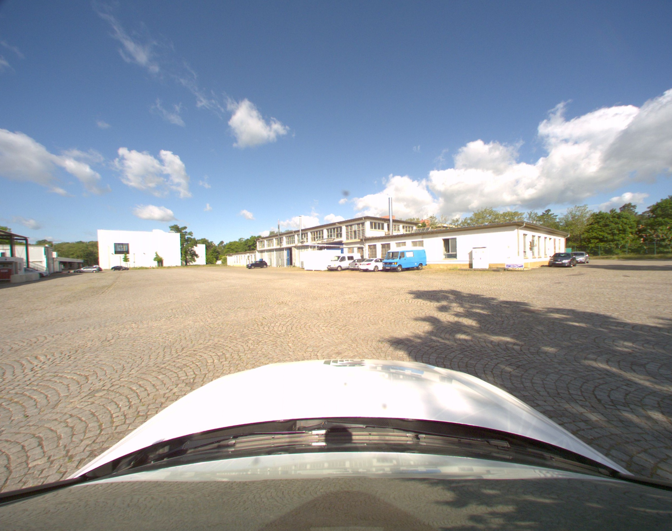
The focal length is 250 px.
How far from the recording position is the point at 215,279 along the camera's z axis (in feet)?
72.4

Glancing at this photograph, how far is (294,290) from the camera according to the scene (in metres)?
12.2

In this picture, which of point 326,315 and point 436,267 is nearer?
point 326,315

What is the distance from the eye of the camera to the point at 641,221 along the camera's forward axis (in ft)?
169

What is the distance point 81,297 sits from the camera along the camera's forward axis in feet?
43.5

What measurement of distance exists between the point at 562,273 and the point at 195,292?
77.0 feet

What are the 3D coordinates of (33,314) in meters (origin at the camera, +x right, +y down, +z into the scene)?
(-10.66, 1.71, 8.71)

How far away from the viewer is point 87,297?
1340 centimetres

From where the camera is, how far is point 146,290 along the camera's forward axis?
14667 millimetres

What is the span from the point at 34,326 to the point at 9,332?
575 mm

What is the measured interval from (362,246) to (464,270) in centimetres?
1495

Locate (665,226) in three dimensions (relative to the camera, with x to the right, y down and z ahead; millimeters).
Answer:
(59968, -6813, 46376)

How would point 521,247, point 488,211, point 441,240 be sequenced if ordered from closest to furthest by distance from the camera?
point 521,247
point 441,240
point 488,211

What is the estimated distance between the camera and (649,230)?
48.2m

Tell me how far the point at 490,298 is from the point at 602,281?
26.7 ft

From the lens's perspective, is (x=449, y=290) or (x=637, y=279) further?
(x=637, y=279)

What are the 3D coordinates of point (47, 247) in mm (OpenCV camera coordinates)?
(-61884, -3371, 53049)

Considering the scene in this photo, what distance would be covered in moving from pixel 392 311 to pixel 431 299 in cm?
260

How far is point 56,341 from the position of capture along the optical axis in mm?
4924

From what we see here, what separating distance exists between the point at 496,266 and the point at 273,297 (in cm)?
2177

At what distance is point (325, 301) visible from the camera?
9181 mm

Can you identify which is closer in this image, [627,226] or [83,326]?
[83,326]

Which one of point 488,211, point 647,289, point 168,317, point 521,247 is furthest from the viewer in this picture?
point 488,211
